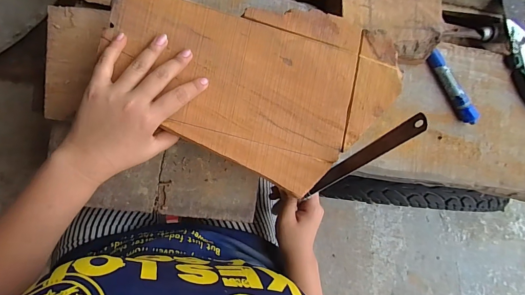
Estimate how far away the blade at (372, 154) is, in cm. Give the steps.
Edge pixels: (303, 197), (427, 124)
True size ≈ 16.3 cm
Apparent size = √((427 − 303)² + (197 − 124)²) = 144 px
Focal length ≈ 320 px
Depth = focal length × true size / apparent size = 320 × 16.3 / 144 = 36.2 cm
